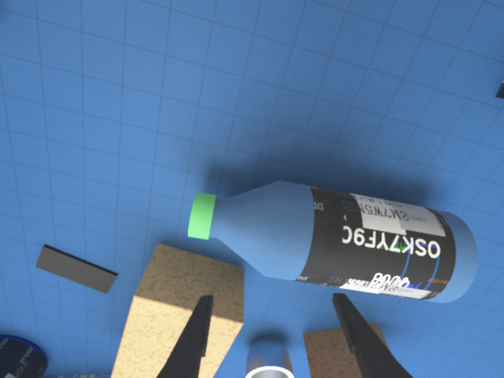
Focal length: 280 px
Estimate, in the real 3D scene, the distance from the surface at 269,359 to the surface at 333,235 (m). 0.17
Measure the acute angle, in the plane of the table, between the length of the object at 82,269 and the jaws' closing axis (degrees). 33
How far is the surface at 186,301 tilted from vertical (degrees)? 0
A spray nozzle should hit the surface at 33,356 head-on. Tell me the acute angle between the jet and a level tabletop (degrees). 0
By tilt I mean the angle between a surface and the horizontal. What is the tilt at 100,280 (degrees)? 0
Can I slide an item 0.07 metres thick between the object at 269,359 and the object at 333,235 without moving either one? yes
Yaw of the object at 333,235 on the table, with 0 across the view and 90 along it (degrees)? 12
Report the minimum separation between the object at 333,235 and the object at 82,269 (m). 0.11
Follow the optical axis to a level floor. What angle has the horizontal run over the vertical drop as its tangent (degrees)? 27
